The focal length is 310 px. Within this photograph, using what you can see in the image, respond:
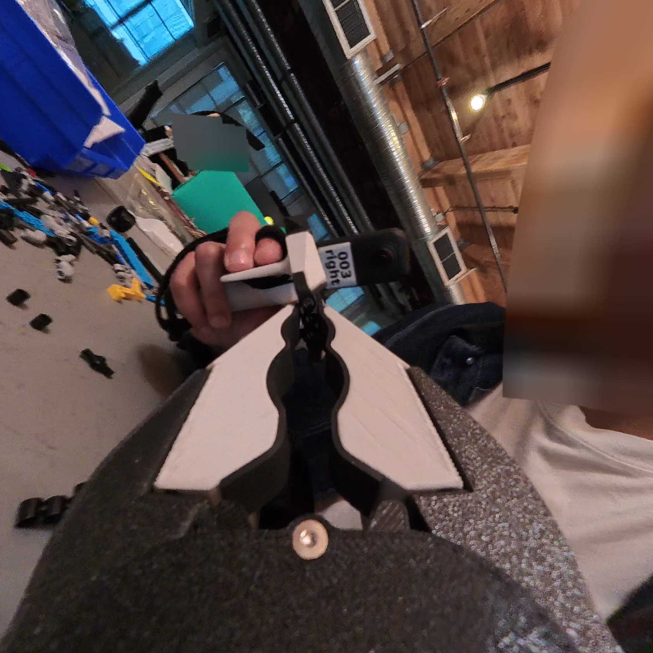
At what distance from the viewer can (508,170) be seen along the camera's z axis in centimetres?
292.1

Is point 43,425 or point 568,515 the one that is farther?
point 568,515

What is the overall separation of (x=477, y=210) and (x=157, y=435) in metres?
4.79

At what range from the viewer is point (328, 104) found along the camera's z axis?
4.88 metres

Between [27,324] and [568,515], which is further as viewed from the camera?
[568,515]

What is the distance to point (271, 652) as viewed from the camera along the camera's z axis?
0.04 metres

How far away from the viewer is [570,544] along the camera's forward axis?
0.757ft

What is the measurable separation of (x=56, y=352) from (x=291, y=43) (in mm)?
6092

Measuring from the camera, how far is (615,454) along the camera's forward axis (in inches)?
9.87

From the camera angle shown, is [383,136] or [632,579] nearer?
[632,579]

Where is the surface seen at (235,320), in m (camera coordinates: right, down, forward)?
(-0.074, -0.005, 0.247)

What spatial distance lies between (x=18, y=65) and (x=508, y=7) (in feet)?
11.44

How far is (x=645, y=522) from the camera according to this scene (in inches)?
8.78

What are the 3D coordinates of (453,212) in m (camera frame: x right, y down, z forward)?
(1.810, -1.639, 4.661)

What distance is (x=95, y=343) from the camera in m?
0.23

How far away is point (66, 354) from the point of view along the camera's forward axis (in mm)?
196

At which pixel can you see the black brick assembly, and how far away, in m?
[311, 328], 0.138 m

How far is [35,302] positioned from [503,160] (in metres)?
3.76
